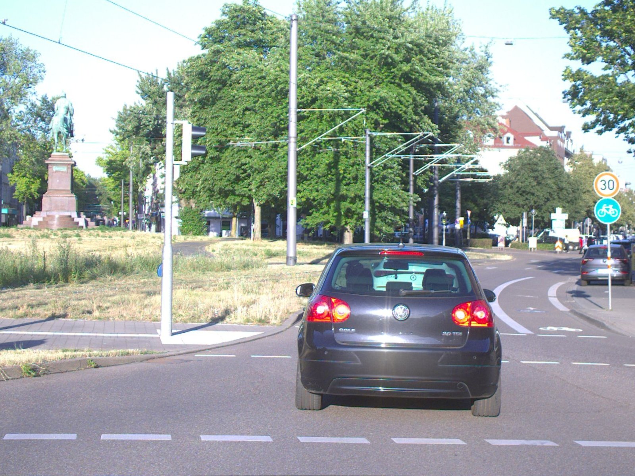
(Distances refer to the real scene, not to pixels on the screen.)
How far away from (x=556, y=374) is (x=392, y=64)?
6275cm

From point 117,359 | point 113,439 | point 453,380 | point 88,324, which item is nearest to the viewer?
point 113,439

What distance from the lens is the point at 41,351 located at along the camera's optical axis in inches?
628

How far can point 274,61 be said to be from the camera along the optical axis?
79.6 m

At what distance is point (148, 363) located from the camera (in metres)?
15.6

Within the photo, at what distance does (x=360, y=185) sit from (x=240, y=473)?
7117 cm

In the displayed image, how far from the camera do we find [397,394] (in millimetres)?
10641

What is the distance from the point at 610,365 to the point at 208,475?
10188 millimetres

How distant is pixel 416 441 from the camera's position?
33.0ft

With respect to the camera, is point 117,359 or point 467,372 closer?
point 467,372

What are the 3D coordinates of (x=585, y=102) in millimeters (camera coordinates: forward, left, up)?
(43485, -8541, 4284)

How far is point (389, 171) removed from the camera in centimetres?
7779

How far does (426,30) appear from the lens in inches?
3089

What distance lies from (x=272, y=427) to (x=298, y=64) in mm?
66840

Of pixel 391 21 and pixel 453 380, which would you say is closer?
pixel 453 380

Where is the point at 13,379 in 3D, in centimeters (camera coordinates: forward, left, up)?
(1367, 307, -142)

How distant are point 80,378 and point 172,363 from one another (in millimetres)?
2103

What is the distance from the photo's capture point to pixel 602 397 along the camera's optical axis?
1363 centimetres

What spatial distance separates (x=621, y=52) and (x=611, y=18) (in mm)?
3073

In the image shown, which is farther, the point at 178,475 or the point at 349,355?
the point at 349,355

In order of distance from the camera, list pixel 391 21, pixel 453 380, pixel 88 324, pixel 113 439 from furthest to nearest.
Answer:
pixel 391 21
pixel 88 324
pixel 453 380
pixel 113 439

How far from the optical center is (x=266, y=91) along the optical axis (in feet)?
260

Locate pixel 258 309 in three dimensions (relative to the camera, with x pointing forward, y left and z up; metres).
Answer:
(23.93, 1.04, -1.25)
